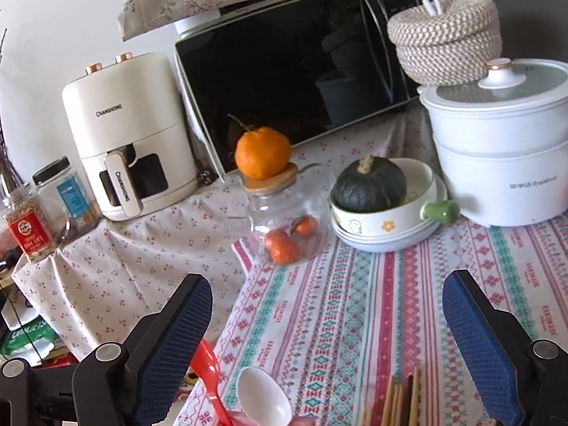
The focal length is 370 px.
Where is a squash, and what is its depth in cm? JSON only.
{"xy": [371, 183], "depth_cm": 48.6}
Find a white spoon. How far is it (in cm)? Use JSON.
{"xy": [264, 402], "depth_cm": 20.0}
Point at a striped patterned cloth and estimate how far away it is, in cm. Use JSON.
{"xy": [346, 320], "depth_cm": 40.7}
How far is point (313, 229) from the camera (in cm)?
59.0
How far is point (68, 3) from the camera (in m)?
0.683
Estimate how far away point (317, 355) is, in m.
0.368
